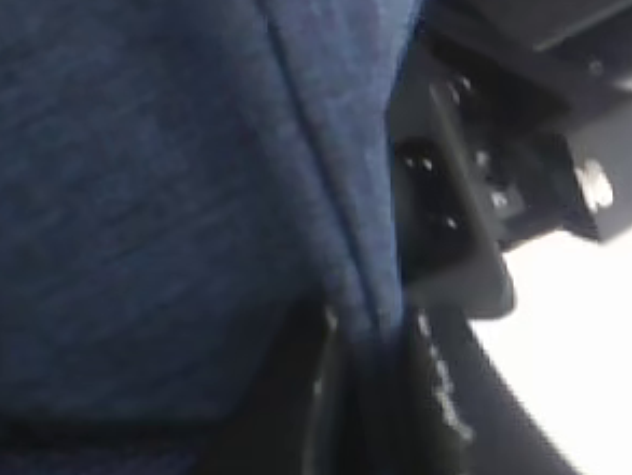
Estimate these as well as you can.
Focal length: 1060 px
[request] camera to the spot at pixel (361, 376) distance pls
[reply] ~100 millimeters
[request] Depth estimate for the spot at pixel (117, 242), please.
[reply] ~109 millimeters
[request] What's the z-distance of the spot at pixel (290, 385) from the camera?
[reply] ~94 millimeters
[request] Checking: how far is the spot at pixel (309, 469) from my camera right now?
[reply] ~84 millimeters
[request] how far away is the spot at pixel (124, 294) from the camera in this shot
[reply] ~110 millimeters
